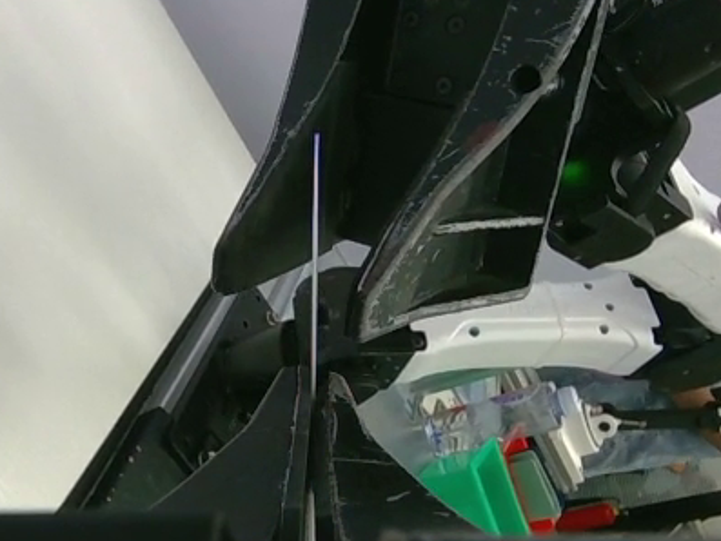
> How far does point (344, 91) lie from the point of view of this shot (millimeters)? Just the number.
211
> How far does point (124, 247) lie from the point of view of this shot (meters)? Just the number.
0.49
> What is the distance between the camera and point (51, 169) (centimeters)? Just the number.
45
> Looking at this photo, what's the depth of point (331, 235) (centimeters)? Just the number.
23
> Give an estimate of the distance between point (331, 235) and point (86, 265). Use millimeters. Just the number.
271
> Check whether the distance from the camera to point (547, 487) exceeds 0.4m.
yes
